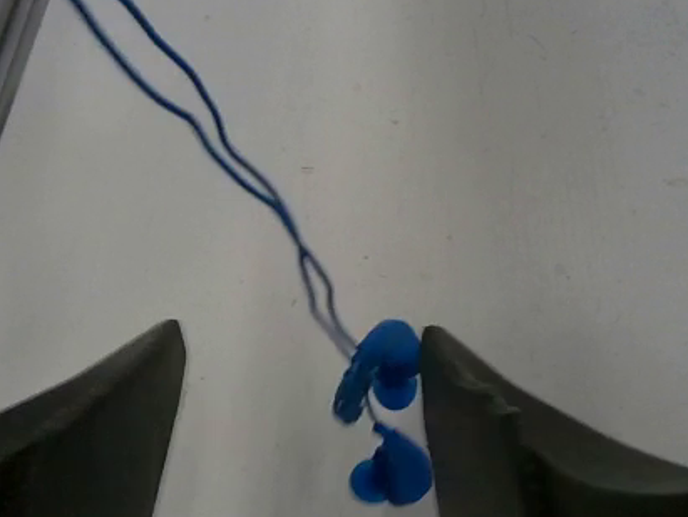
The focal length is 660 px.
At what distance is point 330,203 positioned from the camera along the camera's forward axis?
0.29 meters

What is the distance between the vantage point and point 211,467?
246 mm

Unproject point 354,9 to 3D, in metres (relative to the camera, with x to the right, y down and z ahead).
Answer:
(0.005, -0.131, 0.346)

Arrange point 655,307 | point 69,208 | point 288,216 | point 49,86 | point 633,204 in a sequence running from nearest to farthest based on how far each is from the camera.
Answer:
1. point 655,307
2. point 633,204
3. point 288,216
4. point 69,208
5. point 49,86

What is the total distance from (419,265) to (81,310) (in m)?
0.16

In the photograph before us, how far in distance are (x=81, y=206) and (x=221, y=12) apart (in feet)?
0.46

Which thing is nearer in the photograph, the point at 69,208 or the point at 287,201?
the point at 287,201

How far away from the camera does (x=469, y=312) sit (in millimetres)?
244

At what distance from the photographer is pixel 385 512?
218mm

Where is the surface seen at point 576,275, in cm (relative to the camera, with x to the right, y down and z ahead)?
(8.4, 0.6, 23.8)

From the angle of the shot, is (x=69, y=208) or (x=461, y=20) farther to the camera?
(x=69, y=208)

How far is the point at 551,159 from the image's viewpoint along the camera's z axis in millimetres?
264

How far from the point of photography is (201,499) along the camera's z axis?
241mm

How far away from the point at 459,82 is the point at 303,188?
85 mm

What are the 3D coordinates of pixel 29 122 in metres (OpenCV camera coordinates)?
(-0.192, -0.083, 0.394)

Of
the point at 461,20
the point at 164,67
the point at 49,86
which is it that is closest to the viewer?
the point at 461,20

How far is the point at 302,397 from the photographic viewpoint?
0.25 m

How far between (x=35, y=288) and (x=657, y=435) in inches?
11.07

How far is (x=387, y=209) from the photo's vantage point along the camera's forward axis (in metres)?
0.28

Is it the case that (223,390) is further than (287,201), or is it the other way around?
(287,201)

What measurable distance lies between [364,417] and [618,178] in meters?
0.13

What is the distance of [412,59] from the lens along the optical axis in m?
0.32
